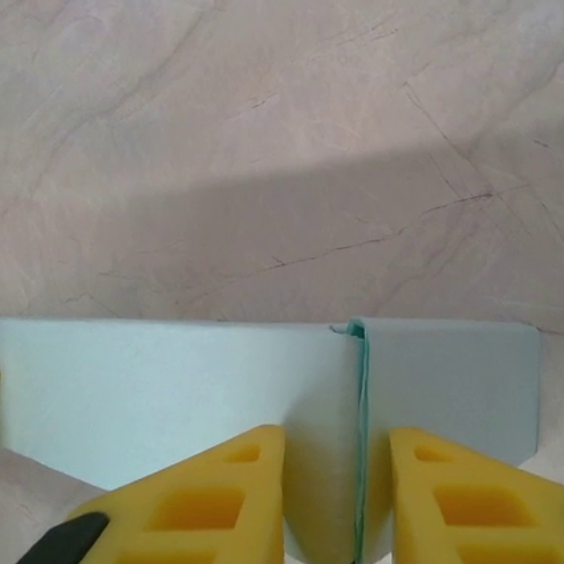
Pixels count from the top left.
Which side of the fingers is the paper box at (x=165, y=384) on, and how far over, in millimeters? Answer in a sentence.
For the fingers to line up with the paper box at (x=165, y=384), the hand should shift 38 millimetres left.
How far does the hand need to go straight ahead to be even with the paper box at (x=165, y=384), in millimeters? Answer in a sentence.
The forward distance from the fingertips along the approach axis to the paper box at (x=165, y=384) is 23 millimetres.
